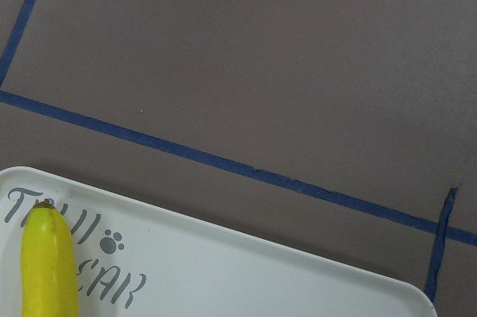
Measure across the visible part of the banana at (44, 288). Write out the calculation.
True size ≈ 3.8 cm
Edges: (23, 287), (76, 292)
Apparent size = √((76 - 23)² + (292 - 287)²) = 53 px
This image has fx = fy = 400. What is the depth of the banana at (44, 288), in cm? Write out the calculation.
Depth = focal length × true size / apparent size = 400 × 3.8 / 53 = 28.7 cm
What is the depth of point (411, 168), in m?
0.346
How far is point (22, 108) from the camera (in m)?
0.345
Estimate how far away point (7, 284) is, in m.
0.322
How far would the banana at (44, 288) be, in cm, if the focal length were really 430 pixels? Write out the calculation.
Depth = focal length × true size / apparent size = 430 × 3.8 / 53 = 30.8 cm
